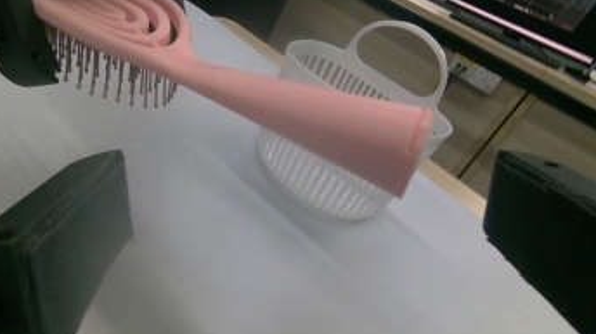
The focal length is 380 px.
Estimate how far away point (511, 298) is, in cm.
29.2
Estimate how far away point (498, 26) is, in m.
1.561
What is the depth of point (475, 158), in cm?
138.8
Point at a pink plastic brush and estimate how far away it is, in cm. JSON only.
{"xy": [113, 21], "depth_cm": 15.2}
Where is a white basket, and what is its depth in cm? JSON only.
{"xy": [331, 191], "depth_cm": 27.6}
